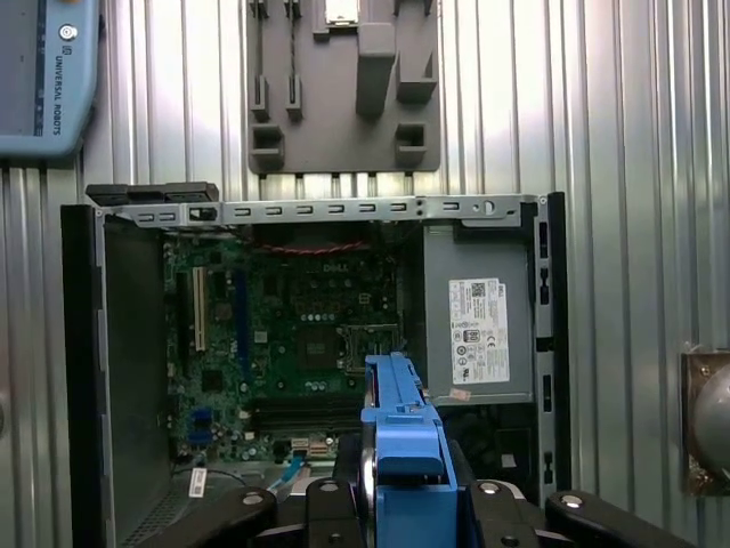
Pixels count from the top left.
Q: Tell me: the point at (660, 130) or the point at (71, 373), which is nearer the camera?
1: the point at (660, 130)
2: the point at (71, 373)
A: 2
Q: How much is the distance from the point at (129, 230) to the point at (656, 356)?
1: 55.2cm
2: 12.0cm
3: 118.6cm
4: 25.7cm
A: 1
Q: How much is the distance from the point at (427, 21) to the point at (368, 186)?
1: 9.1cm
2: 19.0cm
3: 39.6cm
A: 2
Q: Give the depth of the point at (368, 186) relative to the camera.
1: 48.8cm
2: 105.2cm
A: 1
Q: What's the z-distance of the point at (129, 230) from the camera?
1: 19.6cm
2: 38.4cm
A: 2
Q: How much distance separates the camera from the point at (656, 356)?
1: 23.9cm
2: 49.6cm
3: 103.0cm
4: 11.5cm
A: 2
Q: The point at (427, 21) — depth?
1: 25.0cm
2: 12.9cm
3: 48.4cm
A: 3
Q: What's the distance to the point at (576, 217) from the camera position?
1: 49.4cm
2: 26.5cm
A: 1
